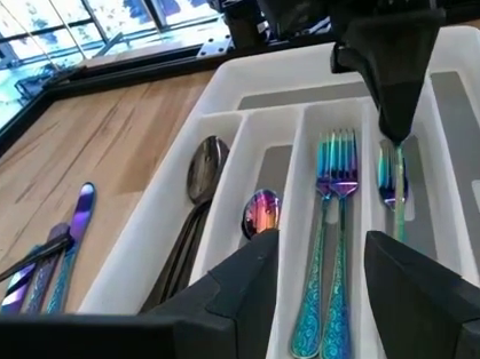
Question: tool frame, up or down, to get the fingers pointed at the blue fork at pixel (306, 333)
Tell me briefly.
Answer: It's down.

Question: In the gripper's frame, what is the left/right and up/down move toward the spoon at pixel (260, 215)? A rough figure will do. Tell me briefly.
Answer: Shift 3 cm left and 7 cm down.

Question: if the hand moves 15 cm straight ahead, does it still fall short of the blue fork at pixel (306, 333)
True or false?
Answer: False.

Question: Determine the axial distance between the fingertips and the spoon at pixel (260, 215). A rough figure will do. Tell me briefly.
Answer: Close to 18 cm.

